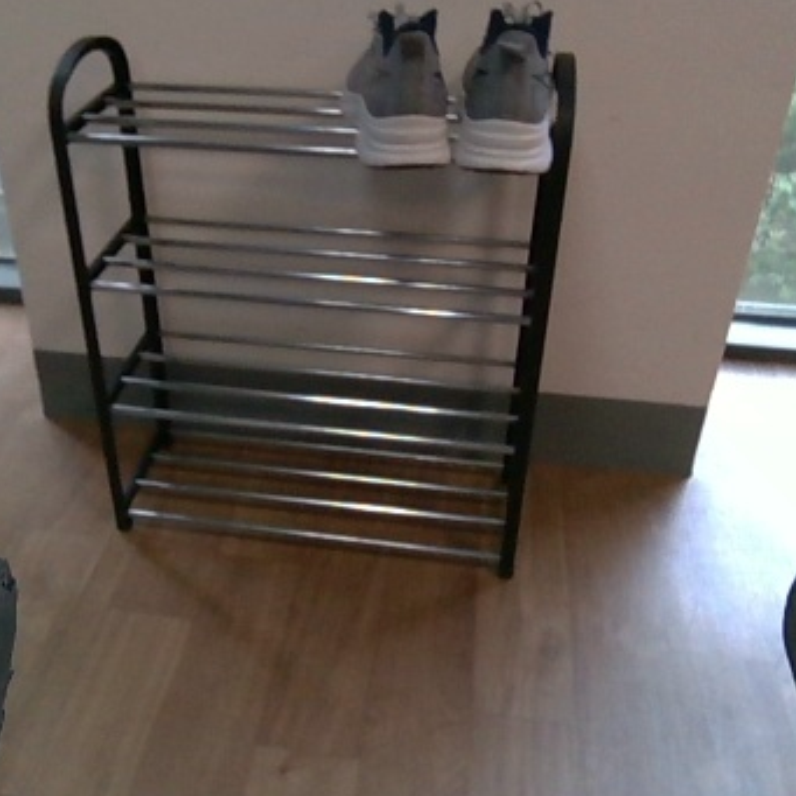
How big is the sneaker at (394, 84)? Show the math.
Physical span ~ 13.9 cm
Edges: (392, 13), (398, 164)
Apparent span = sqrt((398 - 392)**2 + (164 - 13)**2) = 151 px
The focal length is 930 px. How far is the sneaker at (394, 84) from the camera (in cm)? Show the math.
Distance from the camera = focal length * physical span / apparent span = 930 * 13.9 / 151 = 85.6 cm
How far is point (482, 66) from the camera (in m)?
0.78
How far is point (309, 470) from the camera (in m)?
1.21
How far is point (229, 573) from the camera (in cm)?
105.0
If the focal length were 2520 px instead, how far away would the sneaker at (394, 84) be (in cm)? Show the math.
Distance from the camera = focal length * physical span / apparent span = 2520 * 13.9 / 151 = 232.0 cm
